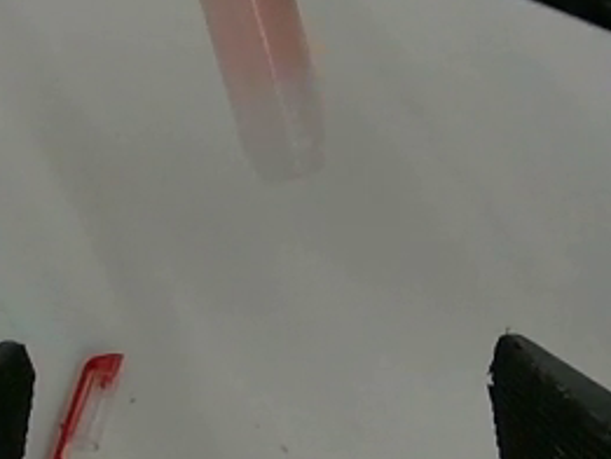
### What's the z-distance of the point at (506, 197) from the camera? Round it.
18 inches

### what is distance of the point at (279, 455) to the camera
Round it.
13 inches

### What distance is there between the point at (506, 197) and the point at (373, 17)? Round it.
5 inches

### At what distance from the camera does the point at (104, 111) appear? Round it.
15 inches

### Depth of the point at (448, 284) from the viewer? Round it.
16 inches

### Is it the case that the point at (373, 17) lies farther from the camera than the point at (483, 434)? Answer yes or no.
yes

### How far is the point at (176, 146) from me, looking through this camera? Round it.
15 inches

